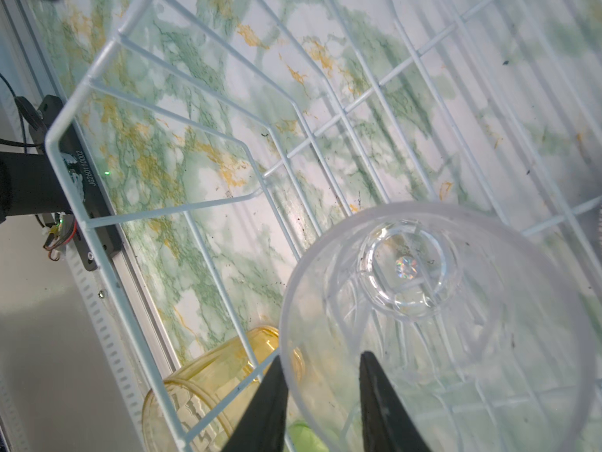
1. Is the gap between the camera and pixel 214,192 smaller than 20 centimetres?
no
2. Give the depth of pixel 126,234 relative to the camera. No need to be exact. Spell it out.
thirty-two centimetres
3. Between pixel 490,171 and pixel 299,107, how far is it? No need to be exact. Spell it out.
fourteen centimetres
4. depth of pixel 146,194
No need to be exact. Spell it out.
thirty centimetres
